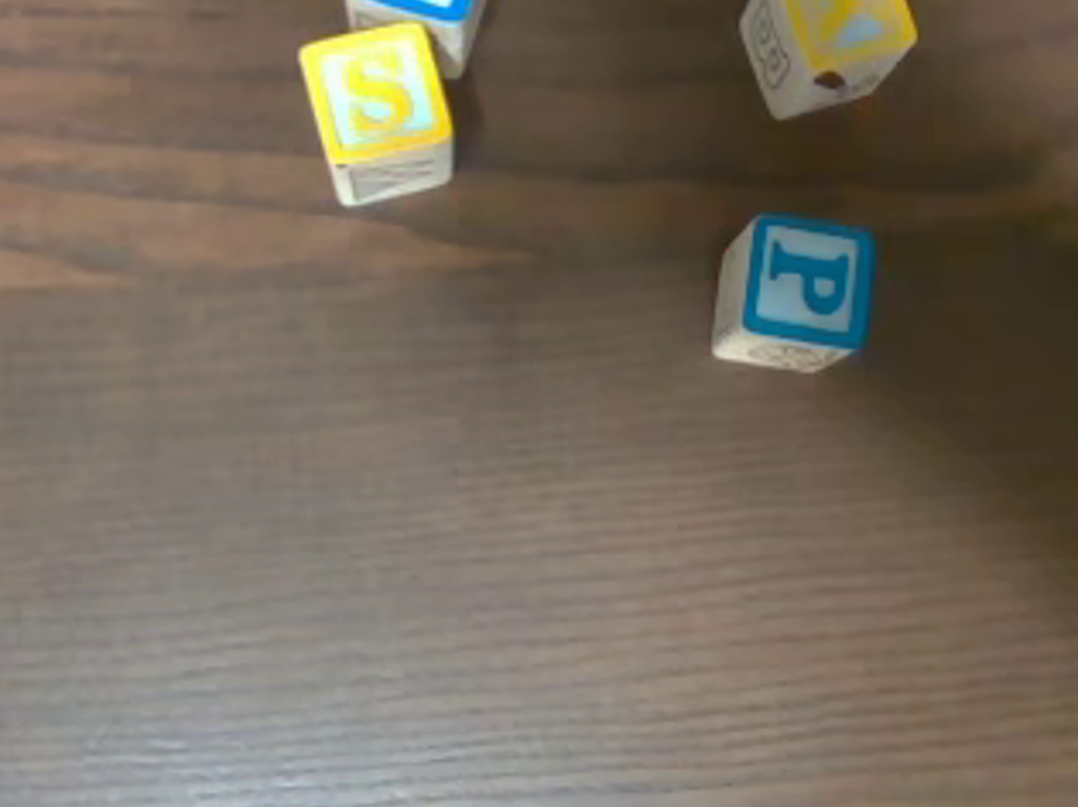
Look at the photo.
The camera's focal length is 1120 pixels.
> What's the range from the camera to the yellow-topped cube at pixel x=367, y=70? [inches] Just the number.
10.1
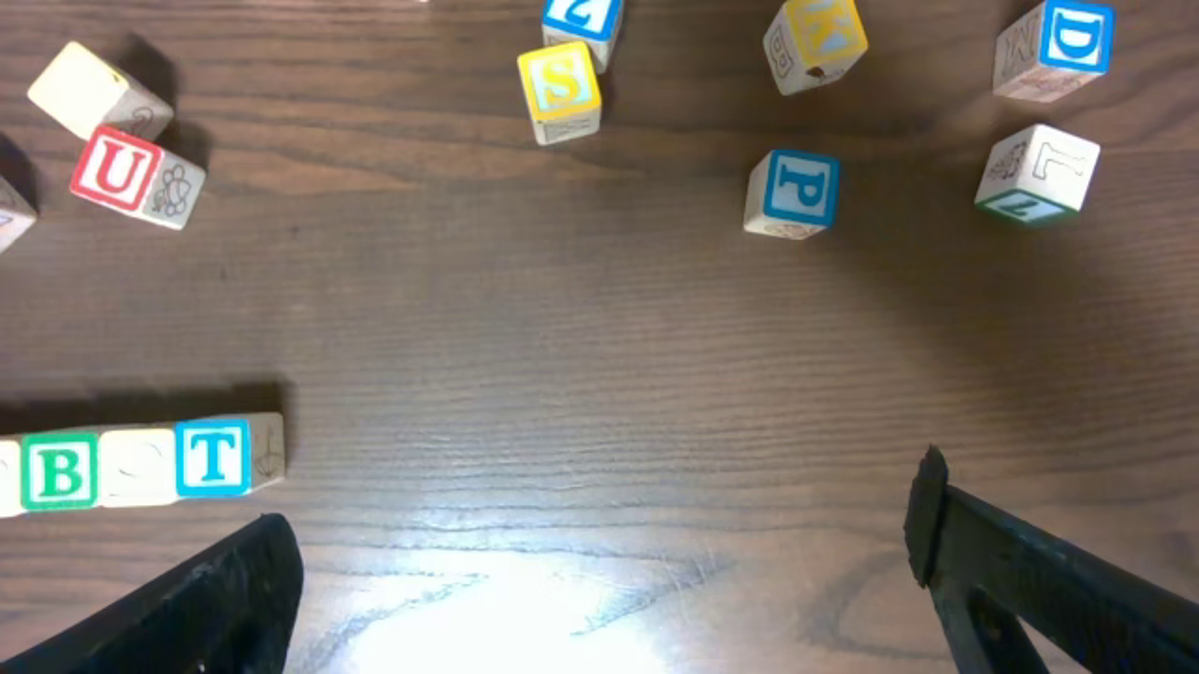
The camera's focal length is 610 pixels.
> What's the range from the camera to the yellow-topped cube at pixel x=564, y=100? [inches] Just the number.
9.9
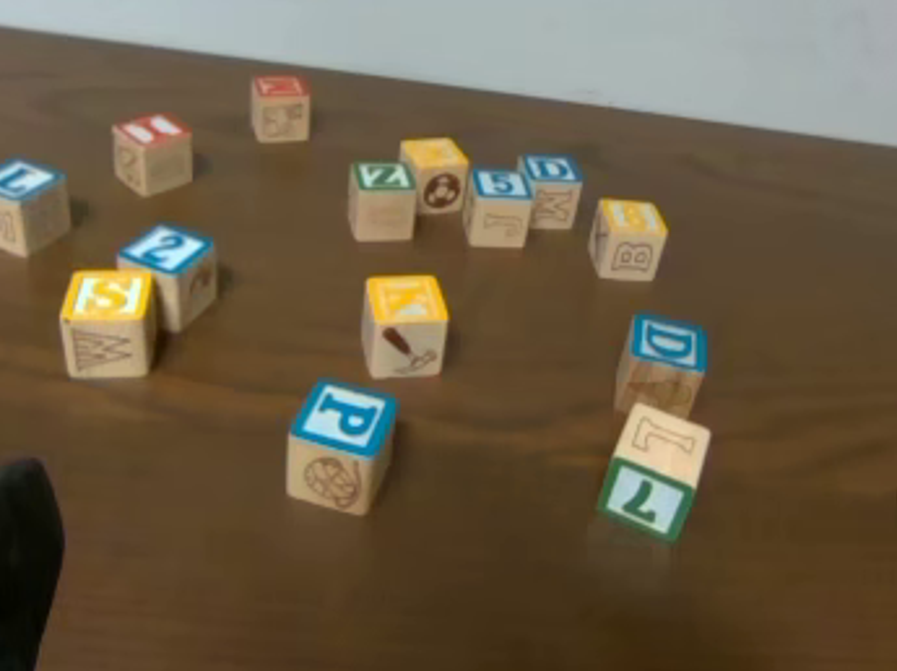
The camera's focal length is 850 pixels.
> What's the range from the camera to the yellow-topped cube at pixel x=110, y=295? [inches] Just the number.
12.7
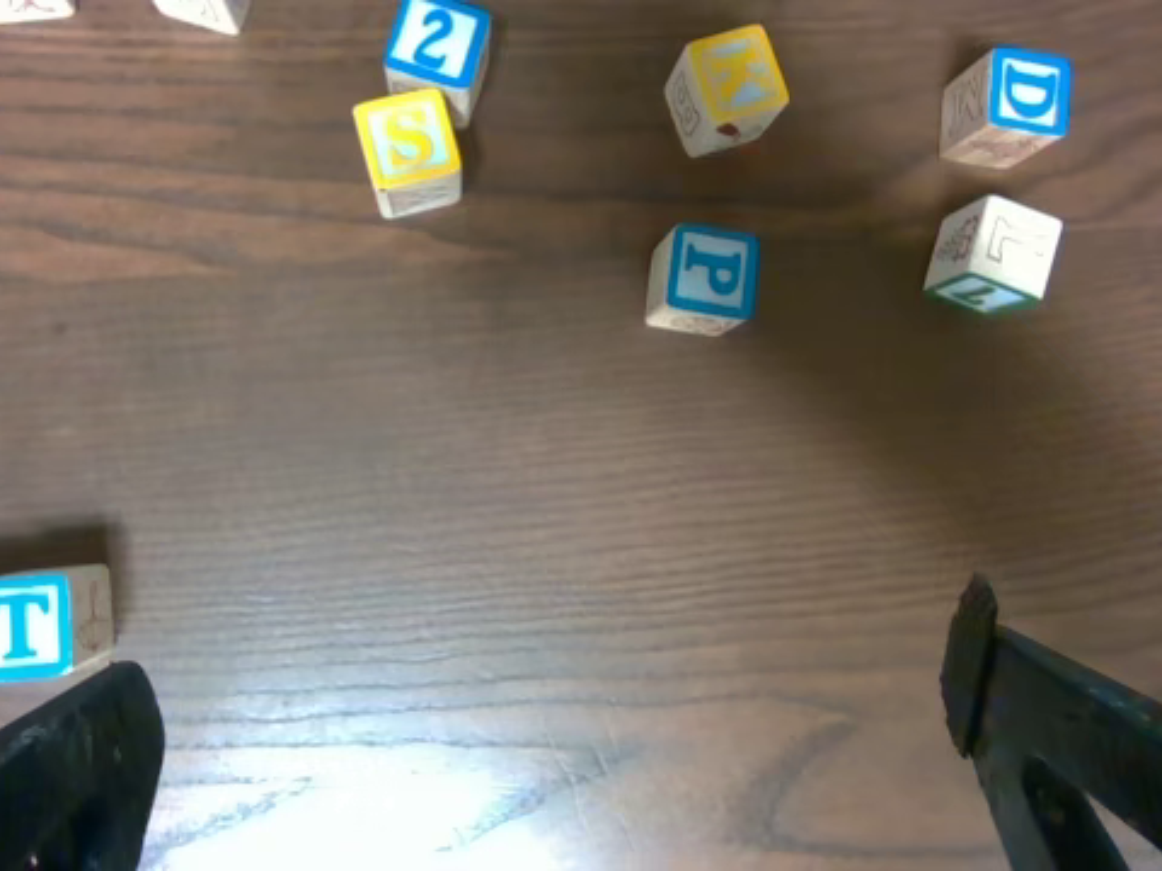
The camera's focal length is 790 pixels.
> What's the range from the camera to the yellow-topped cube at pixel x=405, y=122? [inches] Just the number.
10.1
